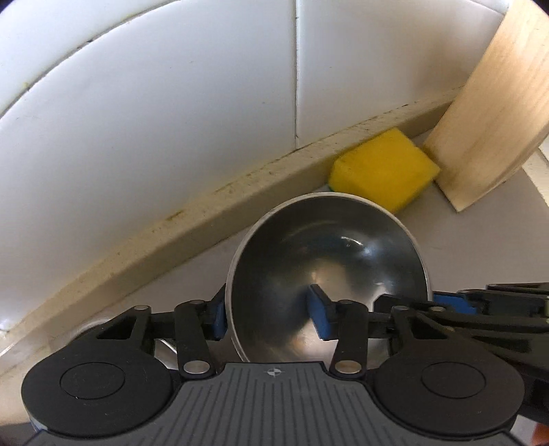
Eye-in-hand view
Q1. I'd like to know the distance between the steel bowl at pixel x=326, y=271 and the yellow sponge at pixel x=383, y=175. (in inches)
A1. Approx. 3.1 in.

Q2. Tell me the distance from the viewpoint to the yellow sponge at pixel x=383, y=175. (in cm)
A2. Approx. 16.6 cm.

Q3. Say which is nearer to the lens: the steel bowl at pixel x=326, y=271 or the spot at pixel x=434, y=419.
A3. The spot at pixel x=434, y=419.

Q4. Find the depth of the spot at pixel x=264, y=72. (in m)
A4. Approx. 0.120 m.

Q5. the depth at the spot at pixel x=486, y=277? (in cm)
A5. Approx. 16.7 cm.

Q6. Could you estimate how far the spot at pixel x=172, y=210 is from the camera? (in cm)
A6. Approx. 17.2 cm.

